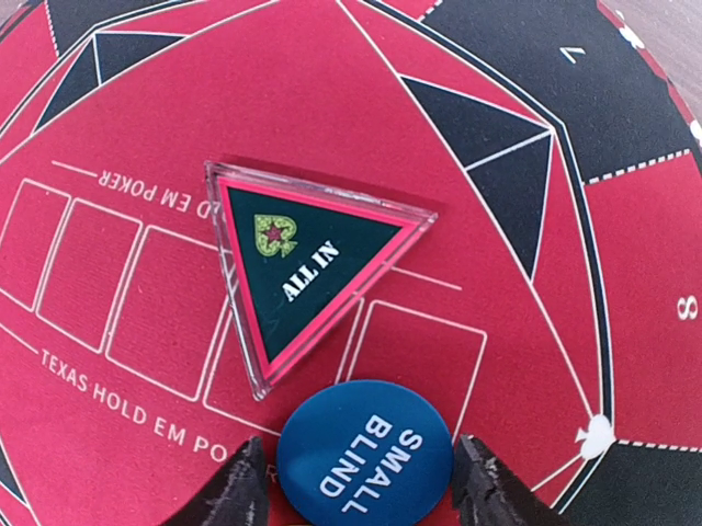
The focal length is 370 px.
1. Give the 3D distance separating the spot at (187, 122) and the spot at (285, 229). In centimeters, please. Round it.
About 6 centimeters.
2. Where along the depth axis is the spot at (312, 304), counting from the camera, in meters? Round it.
About 0.10 meters.
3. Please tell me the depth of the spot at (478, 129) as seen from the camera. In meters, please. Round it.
About 0.12 meters.
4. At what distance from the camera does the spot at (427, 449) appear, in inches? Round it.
About 4 inches.
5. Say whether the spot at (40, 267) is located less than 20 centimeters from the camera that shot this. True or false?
True.
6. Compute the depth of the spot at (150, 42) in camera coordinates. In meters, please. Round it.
About 0.12 meters.
